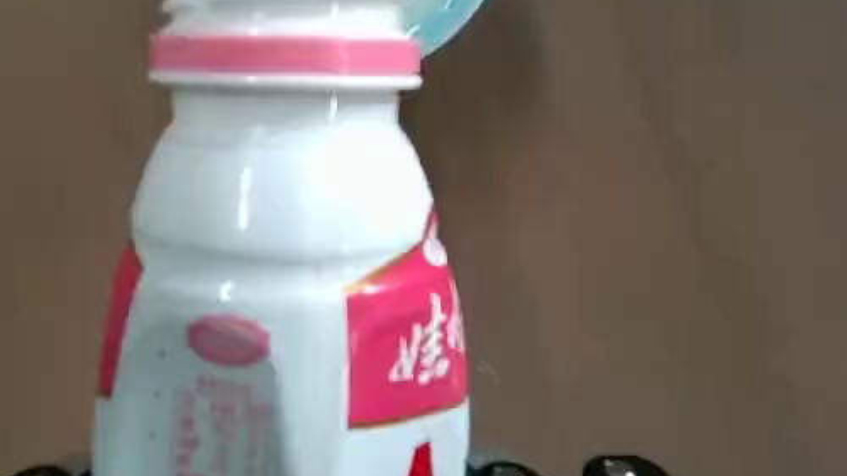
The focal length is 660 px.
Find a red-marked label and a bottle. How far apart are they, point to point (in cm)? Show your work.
Red-marked label: pixel (404, 315), depth ≈ 8.7 cm
Bottle: pixel (283, 429), depth ≈ 8.3 cm
Offset in the image plane ≈ 2.1 cm
Depth offset = 8.7 − 8.3 = 0.4 cm
Straight-line distance = √(offset in the image plane² + depth offset²) = √(2.1² + 0.4²) = 2.1 cm
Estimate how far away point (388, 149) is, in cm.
9.1
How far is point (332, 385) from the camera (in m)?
0.083
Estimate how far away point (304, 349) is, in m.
0.082
